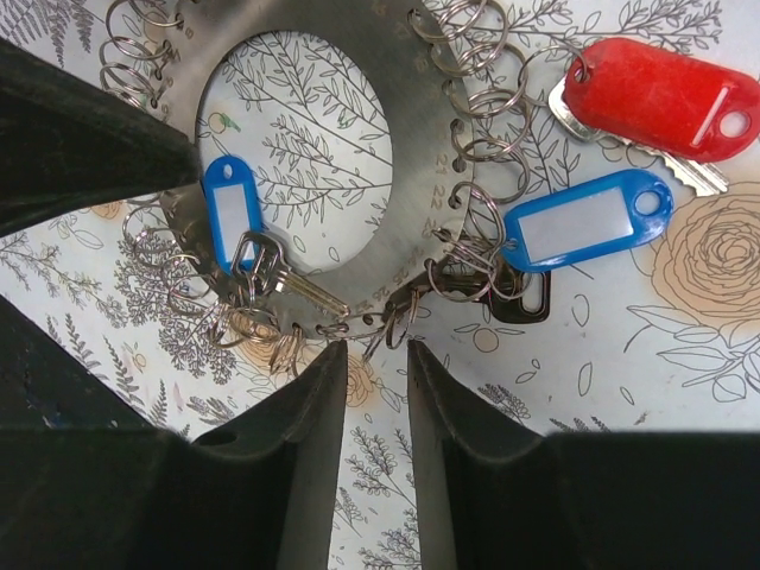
* **distance from fingertips to the blue-tagged key at (615, 213) (cm):** 8
* **distance from fingertips to the red tag at (656, 97) (cm):** 10
* **distance from fingertips to the silver key at (701, 177) (cm):** 10
